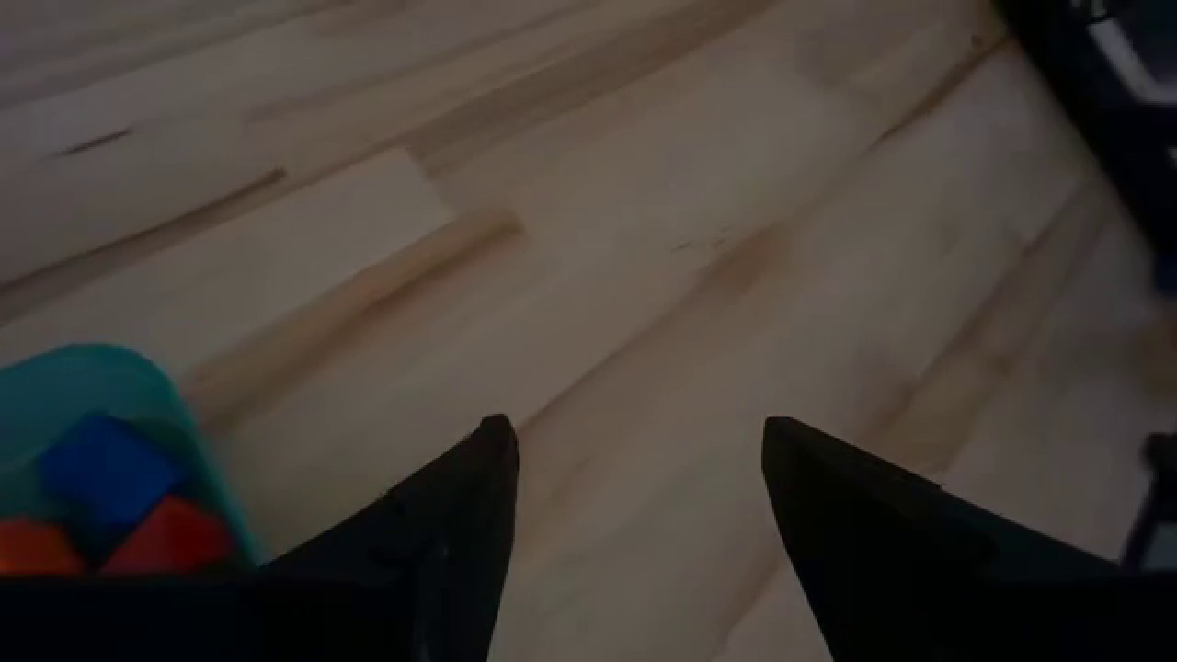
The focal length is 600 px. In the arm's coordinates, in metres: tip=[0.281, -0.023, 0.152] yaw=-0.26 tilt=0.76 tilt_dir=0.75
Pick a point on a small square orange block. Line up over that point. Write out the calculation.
Small square orange block: at (39, 552)
Going straight down, the gripper lands at: (449, 475)
Offset right in the image ~ -0.116 m
Offset up in the image ~ -0.024 m
Image right, in the arm's axes = (cos(yaw), sin(yaw)) = (cos(-0.26), sin(-0.26)) = (0.966, -0.257)
Image up, in the arm's axes = (-sin(yaw), cos(yaw)) = (0.257, 0.966)
Move = offset right * image right + offset up * image up = -0.116 * (0.966, -0.257) + (-0.024) * (0.257, 0.966) = (-0.118, 0.007) m
Target = tip + move = (0.281, -0.023) + (-0.118, 0.007) = (0.163, -0.016) m
Distance to move = sqrt((-0.118)**2 + 0.007**2) = 0.118 m
Lined up to begin with (within 0.02 m)? 0.118 >= 0.02, so no
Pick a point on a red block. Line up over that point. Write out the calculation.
Red block: at (181, 541)
Going straight down, the gripper lands at: (449, 475)
Offset right in the image ~ -0.086 m
Offset up in the image ~ -0.023 m
Image right, in the arm's axes = (cos(yaw), sin(yaw)) = (cos(-0.26), sin(-0.26)) = (0.966, -0.257)
Image up, in the arm's axes = (-sin(yaw), cos(yaw)) = (0.257, 0.966)
Move = offset right * image right + offset up * image up = -0.086 * (0.966, -0.257) + (-0.023) * (0.257, 0.966) = (-0.089, 0.000) m
Target = tip + move = (0.281, -0.023) + (-0.089, 0.000) = (0.192, -0.023) m
Distance to move = sqrt((-0.089)**2 + 0.000**2) = 0.089 m
Lined up to begin with (within 0.02 m)? 0.089 >= 0.02, so no
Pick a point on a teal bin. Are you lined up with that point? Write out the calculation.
Teal bin: at (79, 379)
Going straight down, the gripper lands at: (449, 475)
Offset right in the image ~ -0.114 m
Offset up in the image ~ 0.021 m
Image right, in the arm's axes = (cos(yaw), sin(yaw)) = (cos(-0.26), sin(-0.26)) = (0.966, -0.257)
Image up, in the arm's axes = (-sin(yaw), cos(yaw)) = (0.257, 0.966)
Move = offset right * image right + offset up * image up = -0.114 * (0.966, -0.257) + 0.021 * (0.257, 0.966) = (-0.105, 0.050) m
Target = tip + move = (0.281, -0.023) + (-0.105, 0.050) = (0.176, 0.027) m
Distance to move = sqrt((-0.105)**2 + 0.050**2) = 0.116 m
Lined up (within 0.02 m)? 0.116 >= 0.02, so no
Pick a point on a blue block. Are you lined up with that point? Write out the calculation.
Blue block: at (103, 467)
Going straight down, the gripper lands at: (449, 475)
Offset right in the image ~ -0.109 m
Offset up in the image ~ -0.001 m
Image right, in the arm's axes = (cos(yaw), sin(yaw)) = (cos(-0.26), sin(-0.26)) = (0.966, -0.257)
Image up, in the arm's axes = (-sin(yaw), cos(yaw)) = (0.257, 0.966)
Move = offset right * image right + offset up * image up = -0.109 * (0.966, -0.257) + (-0.001) * (0.257, 0.966) = (-0.106, 0.027) m
Target = tip + move = (0.281, -0.023) + (-0.106, 0.027) = (0.175, 0.004) m
Distance to move = sqrt((-0.106)**2 + 0.027**2) = 0.109 m
Lined up (within 0.02 m)? 0.109 >= 0.02, so no
